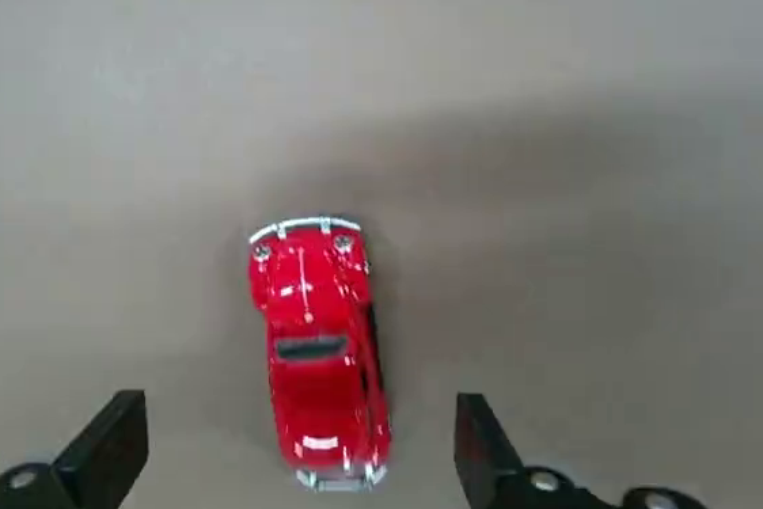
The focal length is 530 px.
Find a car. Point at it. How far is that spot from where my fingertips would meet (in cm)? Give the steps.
Where the fingertips would meet: at (304, 401), depth ≈ 15.6 cm
Car: at (312, 353), depth ≈ 18.6 cm
Ahead = object depth − fingertip depth = 18.6 − 15.6 = 3.0 cm
Right of the fingertips ≈ 0.1 cm
Down from the fingertips ≈ -0.7 cm
Straight-line distance = √(ahead² + right² + down²) = √(3.0² + 0.1² + (-0.7)²) = 3.1 cm
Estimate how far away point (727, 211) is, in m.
0.193
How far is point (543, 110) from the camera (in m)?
0.191
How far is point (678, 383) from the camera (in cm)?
20.9
